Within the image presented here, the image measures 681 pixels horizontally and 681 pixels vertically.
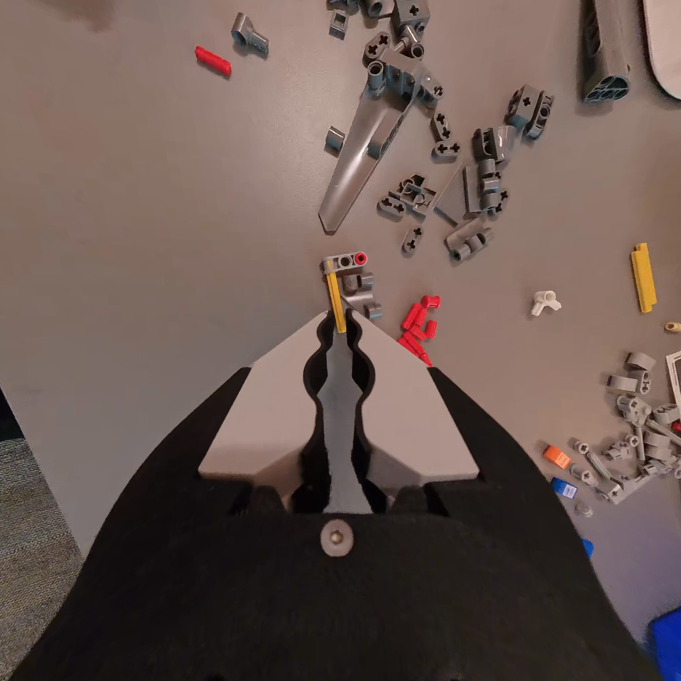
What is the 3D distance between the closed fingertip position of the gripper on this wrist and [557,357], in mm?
141

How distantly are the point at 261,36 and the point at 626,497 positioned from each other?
0.349m

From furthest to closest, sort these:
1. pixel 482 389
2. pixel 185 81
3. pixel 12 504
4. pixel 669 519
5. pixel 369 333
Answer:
pixel 12 504, pixel 669 519, pixel 482 389, pixel 185 81, pixel 369 333

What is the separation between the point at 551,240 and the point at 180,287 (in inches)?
8.32

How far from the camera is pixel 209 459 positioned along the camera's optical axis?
66mm

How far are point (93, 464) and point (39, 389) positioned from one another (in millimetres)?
44

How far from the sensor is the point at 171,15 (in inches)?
5.16

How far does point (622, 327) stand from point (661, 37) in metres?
0.169

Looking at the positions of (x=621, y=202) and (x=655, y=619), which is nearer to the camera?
(x=621, y=202)

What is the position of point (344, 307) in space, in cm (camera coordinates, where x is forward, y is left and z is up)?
(15.6, -0.2, 1.8)

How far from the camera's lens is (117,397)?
0.469ft

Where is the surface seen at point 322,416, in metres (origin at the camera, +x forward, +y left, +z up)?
(0.078, 0.005, -0.021)

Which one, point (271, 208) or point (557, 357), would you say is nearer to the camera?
point (271, 208)

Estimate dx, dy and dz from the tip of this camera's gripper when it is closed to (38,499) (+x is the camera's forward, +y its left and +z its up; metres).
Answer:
(0.676, 0.877, -0.475)

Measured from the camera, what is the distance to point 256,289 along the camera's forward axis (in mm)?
149

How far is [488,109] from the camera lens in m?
0.158

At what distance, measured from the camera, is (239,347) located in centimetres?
15.0

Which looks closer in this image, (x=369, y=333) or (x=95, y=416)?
(x=369, y=333)

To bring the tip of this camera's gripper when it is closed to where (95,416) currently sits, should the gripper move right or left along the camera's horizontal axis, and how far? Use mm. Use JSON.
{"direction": "left", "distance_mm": 122}

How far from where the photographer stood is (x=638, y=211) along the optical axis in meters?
0.179

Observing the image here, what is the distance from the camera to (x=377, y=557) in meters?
0.047

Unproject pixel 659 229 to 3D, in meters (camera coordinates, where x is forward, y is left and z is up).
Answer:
(0.182, -0.204, 0.071)

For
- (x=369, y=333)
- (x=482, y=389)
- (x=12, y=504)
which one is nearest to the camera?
(x=369, y=333)

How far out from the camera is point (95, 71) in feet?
0.422

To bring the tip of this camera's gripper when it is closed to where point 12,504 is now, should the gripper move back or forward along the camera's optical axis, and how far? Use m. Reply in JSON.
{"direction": "forward", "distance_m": 0.665}

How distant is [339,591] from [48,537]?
1.294 metres

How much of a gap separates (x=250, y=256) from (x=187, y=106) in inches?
2.90
